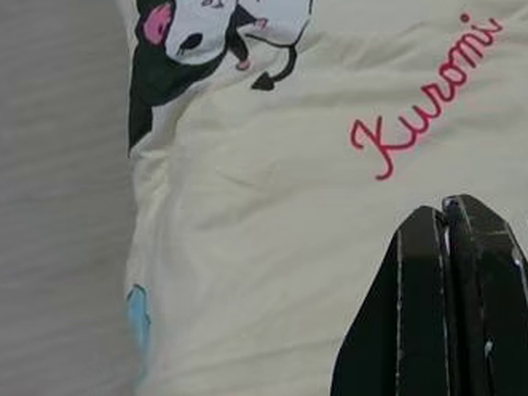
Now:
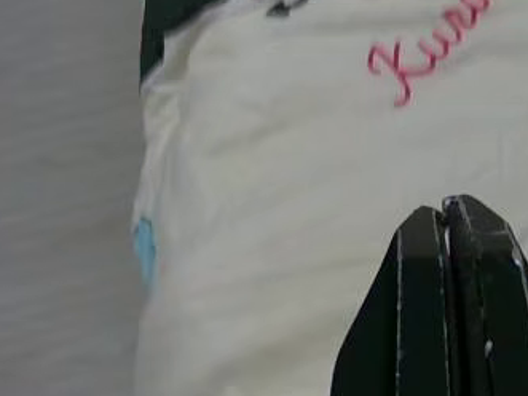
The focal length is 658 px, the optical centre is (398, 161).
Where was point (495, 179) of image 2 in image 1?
hidden
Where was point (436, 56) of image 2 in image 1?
[417, 130]
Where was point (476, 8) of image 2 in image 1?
[454, 82]
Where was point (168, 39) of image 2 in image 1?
[156, 107]
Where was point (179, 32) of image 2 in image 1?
[167, 101]
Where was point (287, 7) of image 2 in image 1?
[272, 79]
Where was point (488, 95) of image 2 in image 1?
[467, 170]
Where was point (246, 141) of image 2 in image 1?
[235, 215]
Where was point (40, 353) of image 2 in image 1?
[34, 392]
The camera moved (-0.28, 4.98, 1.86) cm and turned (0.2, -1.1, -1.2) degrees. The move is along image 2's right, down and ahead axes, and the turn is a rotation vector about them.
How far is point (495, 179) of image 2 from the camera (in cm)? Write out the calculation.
Match in image 1: hidden, so can't triangulate
Estimated depth ≈ 37.7 cm
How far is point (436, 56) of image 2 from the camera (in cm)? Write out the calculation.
Match in image 1: (417, 130)
Lens distortion: small
Without the rotation = (417, 130) rotated by (-0.2, 1.1, 1.2) degrees = (430, 133)
Shift in y = 133 - 56 = 77 px
Pixels from centre = 133 - 161 = -28 px
Depth = (focal length × move down - pixels from centre × move ahead) / shift = (658 × 4.98 - (-28) × 1.86) / 77 = (3276.84 - (-52.08)) / 77 = 3328.92 / 77 = 43.2 cm
